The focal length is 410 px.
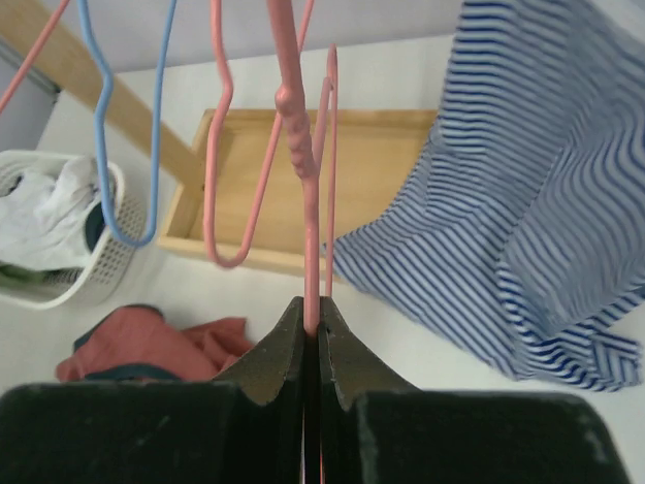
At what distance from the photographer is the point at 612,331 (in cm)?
42.2

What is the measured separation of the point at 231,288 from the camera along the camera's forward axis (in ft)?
1.892

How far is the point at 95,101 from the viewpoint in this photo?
430 millimetres

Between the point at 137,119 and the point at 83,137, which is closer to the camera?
the point at 137,119

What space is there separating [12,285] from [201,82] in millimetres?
469

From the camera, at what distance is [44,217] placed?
552 millimetres

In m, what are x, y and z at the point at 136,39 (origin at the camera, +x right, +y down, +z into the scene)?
(-0.346, -0.377, 0.750)

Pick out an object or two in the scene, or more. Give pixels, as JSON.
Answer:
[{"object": "hanger", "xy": [298, 149]}]

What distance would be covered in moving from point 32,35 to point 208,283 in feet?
1.145

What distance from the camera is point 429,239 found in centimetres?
45.7

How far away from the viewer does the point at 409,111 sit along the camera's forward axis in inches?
21.21

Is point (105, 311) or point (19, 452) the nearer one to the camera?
point (19, 452)

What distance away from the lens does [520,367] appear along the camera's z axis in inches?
16.07

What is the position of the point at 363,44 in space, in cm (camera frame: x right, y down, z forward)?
(6.9, -32.8, 67.2)

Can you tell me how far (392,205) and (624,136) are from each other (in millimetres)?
313

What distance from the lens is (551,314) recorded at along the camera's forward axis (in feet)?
1.136

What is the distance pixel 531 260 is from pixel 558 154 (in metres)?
0.092

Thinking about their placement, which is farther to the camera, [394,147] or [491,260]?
[394,147]
